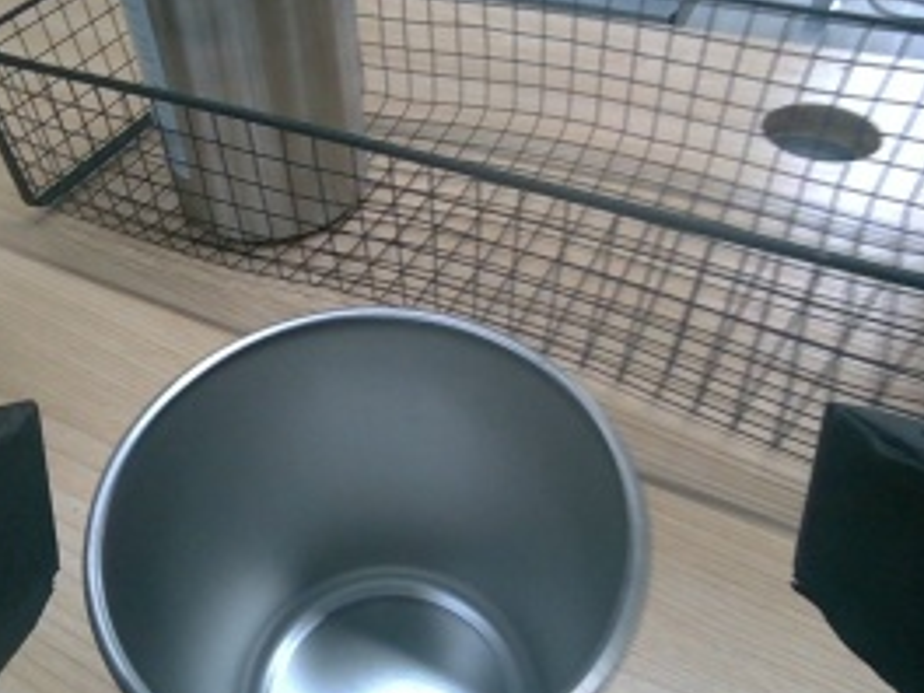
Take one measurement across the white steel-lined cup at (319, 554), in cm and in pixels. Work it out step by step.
Real span ≈ 8.4 cm
Endpoints: (85, 554), (645, 554)
Span in pixels = 645 - 85 = 560 px
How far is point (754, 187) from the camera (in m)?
0.326
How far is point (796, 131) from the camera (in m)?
0.354
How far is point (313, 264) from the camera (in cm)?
31.5
